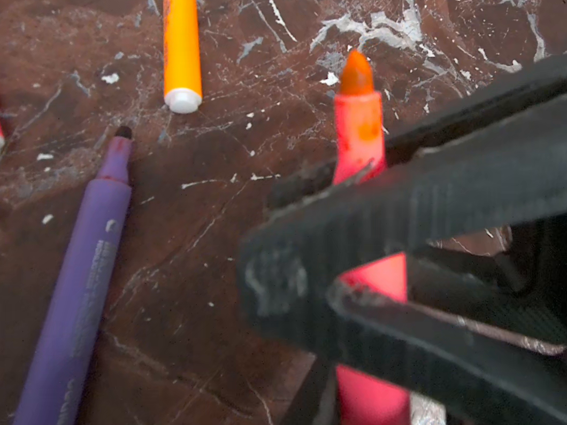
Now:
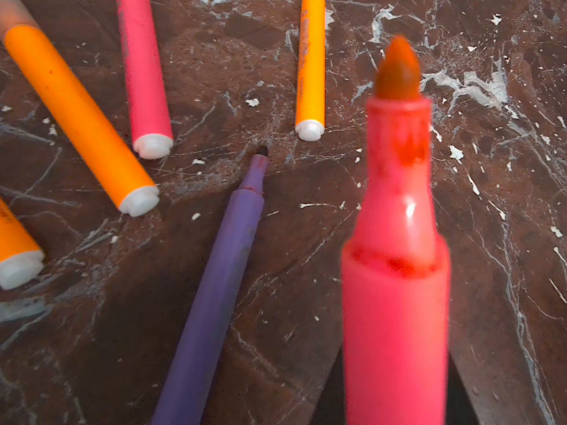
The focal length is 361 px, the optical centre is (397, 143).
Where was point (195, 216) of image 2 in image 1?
[46, 219]
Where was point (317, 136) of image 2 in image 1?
[193, 106]
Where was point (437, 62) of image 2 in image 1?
[339, 6]
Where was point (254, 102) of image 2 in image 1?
[113, 79]
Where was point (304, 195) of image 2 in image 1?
[185, 175]
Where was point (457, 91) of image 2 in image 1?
[363, 36]
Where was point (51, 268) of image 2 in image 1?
out of view
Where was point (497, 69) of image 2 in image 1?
[409, 6]
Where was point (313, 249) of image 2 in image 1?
[201, 231]
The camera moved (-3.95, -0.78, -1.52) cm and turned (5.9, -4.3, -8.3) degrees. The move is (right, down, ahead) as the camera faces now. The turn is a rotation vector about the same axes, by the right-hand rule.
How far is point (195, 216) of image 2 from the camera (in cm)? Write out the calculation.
Match in image 1: (46, 219)
Lens distortion: small
Corrected for the turn = (46, 219) rotated by (-5.9, 4.3, 8.3) degrees = (80, 204)
Shift in x = 80 - 195 = -115 px
Pixels from centre = 80 - 397 = -317 px
Depth = (focal length · move right - pixels from centre · move ahead) / shift = (361 · (-3.95) - (-317) · (-1.52)) / (-115) = (-1425.95 - 481.84) / (-115) = -1907.79 / (-115) = 16.6 cm
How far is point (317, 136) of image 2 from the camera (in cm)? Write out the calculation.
Match in image 1: (193, 106)
Lens distortion: small
Corrected for the turn = (193, 106) rotated by (-5.9, 4.3, 8.3) degrees = (233, 118)
Shift in x = 233 - 317 = -84 px
Pixels from centre = 233 - 397 = -164 px
Depth = (focal length · move right - pixels from centre · move ahead) / shift = (361 · (-3.95) - (-164) · (-1.52)) / (-84) = (-1425.95 - 249.28) / (-84) = -1675.23 / (-84) = 19.9 cm
